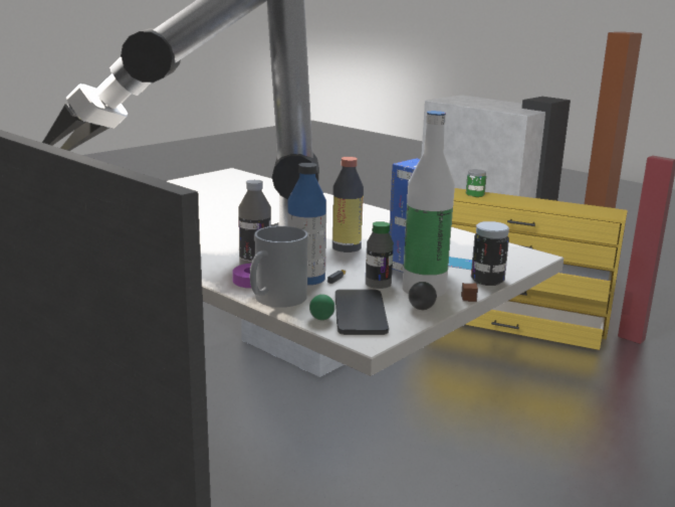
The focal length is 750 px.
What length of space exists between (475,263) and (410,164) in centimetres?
20.6

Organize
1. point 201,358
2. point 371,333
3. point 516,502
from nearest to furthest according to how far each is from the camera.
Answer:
1. point 201,358
2. point 371,333
3. point 516,502

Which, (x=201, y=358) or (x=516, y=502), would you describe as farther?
(x=516, y=502)

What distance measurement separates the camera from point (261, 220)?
52.17 inches

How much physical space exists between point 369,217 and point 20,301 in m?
0.824

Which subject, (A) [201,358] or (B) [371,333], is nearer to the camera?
(A) [201,358]

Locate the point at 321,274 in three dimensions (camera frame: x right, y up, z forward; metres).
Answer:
(-0.027, -0.035, 1.292)

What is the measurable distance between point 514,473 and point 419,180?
49.49 inches

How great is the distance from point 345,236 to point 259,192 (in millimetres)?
203

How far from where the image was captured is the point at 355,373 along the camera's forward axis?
266.4 cm

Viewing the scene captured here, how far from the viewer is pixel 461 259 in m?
1.425

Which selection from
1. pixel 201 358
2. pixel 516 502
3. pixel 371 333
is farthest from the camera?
pixel 516 502

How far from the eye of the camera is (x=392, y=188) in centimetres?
132.4

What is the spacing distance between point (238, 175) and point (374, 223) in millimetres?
816

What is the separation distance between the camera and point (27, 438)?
1.123m

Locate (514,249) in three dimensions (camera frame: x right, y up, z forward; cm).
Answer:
(35.4, 0.7, 148.5)

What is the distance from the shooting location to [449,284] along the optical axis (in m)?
1.305

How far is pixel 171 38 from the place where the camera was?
1.303 metres

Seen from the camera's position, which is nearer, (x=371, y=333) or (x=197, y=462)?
(x=197, y=462)

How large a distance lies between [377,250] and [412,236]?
68mm

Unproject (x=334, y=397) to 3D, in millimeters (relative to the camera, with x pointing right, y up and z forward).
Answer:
(-8, -481, 2506)

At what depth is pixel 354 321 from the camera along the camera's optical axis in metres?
1.132

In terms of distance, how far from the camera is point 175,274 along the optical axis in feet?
2.480
